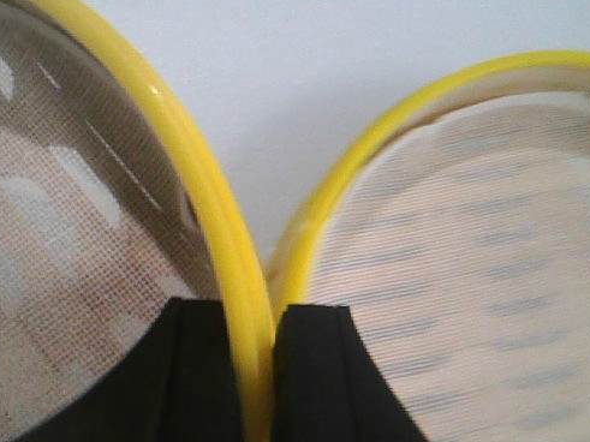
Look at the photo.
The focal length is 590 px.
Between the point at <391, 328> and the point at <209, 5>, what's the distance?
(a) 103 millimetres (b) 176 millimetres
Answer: b
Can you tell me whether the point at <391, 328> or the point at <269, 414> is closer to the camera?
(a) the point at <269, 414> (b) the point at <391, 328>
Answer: a
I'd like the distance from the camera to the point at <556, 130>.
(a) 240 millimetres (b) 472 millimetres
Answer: a
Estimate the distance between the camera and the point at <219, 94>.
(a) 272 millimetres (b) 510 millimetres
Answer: a
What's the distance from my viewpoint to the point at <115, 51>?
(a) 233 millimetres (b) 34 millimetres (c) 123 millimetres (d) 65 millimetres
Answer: c
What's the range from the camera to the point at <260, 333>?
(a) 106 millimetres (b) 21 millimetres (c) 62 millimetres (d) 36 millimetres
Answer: a
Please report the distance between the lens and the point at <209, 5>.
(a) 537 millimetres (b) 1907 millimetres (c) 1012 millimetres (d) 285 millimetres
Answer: d
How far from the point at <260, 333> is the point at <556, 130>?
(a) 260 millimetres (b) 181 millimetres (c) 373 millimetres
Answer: b
